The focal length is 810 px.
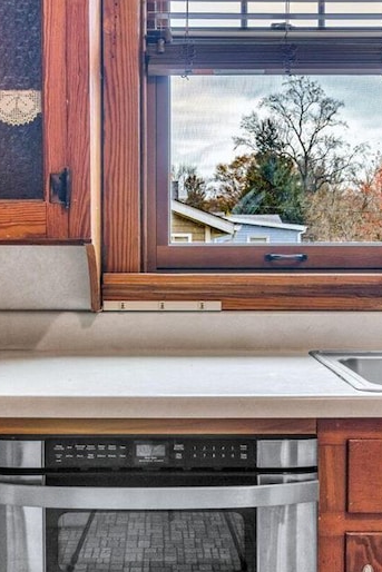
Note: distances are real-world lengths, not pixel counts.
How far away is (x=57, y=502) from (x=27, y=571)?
0.46 feet

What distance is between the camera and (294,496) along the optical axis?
4.74 feet

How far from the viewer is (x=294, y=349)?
6.81ft

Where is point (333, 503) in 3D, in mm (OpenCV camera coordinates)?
(263, 402, 1477)

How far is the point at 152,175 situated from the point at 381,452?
104 centimetres

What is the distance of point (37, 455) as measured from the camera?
4.71ft

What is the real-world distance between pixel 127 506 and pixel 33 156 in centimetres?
79

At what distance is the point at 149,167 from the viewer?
220 centimetres

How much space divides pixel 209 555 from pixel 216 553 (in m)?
0.01

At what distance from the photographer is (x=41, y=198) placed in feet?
5.80

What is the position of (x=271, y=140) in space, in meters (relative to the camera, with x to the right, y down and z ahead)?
(0.21, -0.39, 2.22)

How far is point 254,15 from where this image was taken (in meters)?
2.18

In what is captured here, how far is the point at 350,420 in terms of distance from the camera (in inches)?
58.3

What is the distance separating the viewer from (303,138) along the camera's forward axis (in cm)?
223

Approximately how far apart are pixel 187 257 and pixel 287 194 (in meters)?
0.32

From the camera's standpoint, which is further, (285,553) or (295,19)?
(295,19)

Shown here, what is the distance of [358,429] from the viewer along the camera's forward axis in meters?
1.48

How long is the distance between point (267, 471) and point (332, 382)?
254 millimetres

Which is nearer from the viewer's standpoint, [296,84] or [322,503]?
[322,503]

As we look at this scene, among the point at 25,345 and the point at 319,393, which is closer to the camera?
the point at 319,393

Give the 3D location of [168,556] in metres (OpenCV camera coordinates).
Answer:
(-0.04, 0.50, 1.46)
